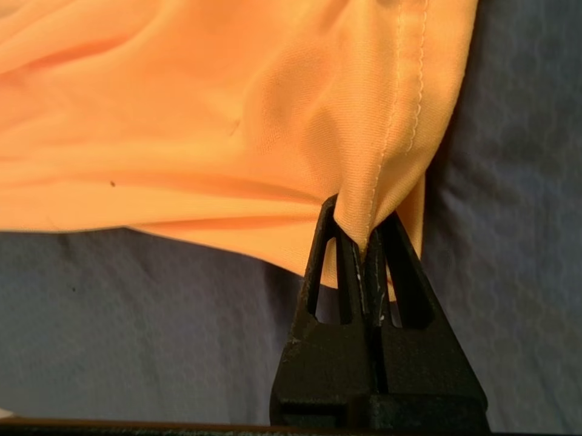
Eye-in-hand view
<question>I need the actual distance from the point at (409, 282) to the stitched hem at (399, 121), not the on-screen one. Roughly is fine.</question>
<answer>42 mm</answer>
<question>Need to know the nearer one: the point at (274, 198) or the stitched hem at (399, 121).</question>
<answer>the stitched hem at (399, 121)</answer>
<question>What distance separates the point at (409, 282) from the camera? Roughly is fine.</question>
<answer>94 mm</answer>
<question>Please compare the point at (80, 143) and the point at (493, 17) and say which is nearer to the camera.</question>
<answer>the point at (493, 17)</answer>
